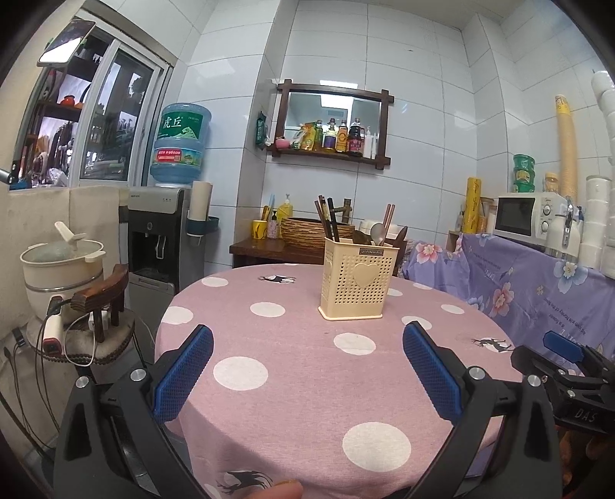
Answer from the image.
> How far into the scene is the polka-dot tablecloth @ (x=291, y=388), counting from the camera?
1: 15 centimetres
2: 25 centimetres
2
> Estimate depth: the spot at pixel (x=275, y=287).
1: 60 centimetres
2: 118 centimetres
1
> Where along the depth axis is the spot at pixel (x=401, y=201), counting from the camera?
1: 246 centimetres
2: 140 centimetres
2
> The utensil holder @ (x=356, y=278): less than 98 centimetres from camera?
1: No
2: Yes
2
> how far is it the polka-dot tablecloth @ (x=291, y=388) to the utensil holder @ (x=356, y=278)
1: 25 centimetres
2: 12 centimetres
3: 103 centimetres
4: 50 centimetres
1
> Which is farther from the spot the photo was taken from, the spot at pixel (x=417, y=126) or the spoon @ (x=377, y=233)?
1: the spot at pixel (x=417, y=126)
2: the spoon @ (x=377, y=233)
1
> Compare the depth of the spot at pixel (x=326, y=270) and the spot at pixel (x=389, y=69). Which is farther?
1: the spot at pixel (x=326, y=270)
2: the spot at pixel (x=389, y=69)
2
